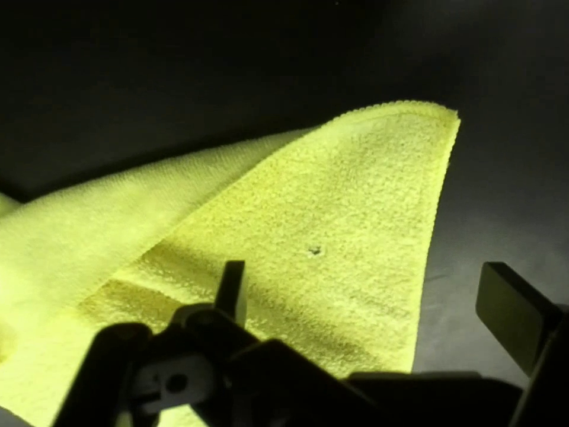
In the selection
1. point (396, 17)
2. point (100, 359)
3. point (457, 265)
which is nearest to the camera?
point (100, 359)

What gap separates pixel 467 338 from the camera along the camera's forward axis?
0.755 feet

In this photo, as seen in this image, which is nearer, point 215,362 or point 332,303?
point 215,362

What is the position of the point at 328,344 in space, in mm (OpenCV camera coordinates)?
(23, 69, 227)

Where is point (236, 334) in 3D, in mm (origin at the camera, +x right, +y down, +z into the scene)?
(-12, 30, 108)

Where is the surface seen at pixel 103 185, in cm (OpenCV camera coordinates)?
(-8.9, -1.4, 21.4)

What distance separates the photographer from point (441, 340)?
23.2 cm

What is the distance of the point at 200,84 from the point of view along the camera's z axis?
0.676 feet

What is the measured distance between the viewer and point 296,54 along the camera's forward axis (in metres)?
0.197

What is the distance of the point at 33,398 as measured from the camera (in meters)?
0.259

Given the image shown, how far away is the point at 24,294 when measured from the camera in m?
0.228

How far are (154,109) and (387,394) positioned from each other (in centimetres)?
17.3

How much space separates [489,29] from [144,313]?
0.685ft

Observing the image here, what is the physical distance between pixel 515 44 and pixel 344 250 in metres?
0.116

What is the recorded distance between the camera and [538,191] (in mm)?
202

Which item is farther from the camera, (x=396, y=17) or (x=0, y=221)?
(x=0, y=221)

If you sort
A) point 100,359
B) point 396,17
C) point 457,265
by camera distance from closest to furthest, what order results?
1. point 100,359
2. point 396,17
3. point 457,265

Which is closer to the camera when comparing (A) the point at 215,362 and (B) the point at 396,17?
(A) the point at 215,362

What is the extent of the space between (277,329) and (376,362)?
0.182ft

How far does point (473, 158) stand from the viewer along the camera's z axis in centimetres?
20.1

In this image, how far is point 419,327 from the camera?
230mm

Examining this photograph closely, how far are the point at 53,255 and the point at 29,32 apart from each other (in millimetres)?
108

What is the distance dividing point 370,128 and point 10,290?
20.1cm
